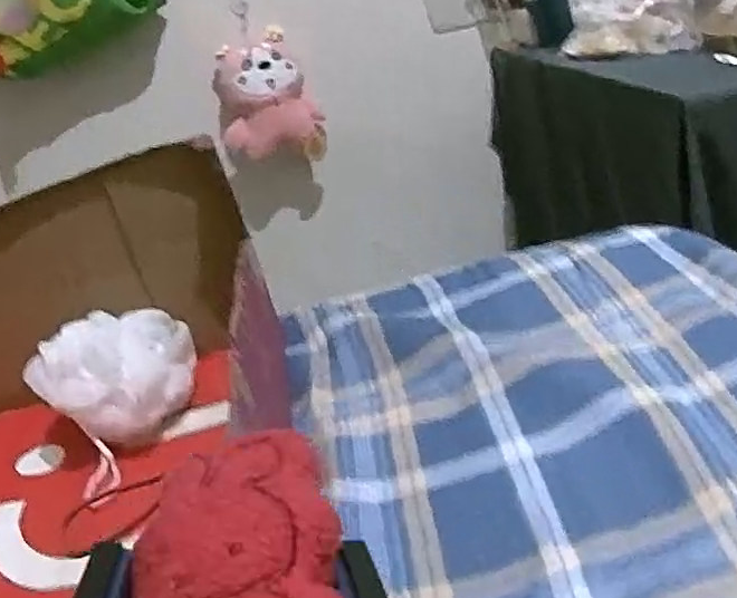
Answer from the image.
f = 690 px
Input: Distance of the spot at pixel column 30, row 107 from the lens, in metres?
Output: About 1.176 metres
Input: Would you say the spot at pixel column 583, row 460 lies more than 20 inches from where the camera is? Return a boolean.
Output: False
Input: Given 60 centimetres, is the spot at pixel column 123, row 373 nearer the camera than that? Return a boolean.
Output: True
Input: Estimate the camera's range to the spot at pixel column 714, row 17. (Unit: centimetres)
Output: About 88.7 centimetres
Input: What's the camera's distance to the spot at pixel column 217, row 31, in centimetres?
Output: About 118.1 centimetres
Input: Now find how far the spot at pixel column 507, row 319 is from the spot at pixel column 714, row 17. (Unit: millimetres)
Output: About 815 millimetres
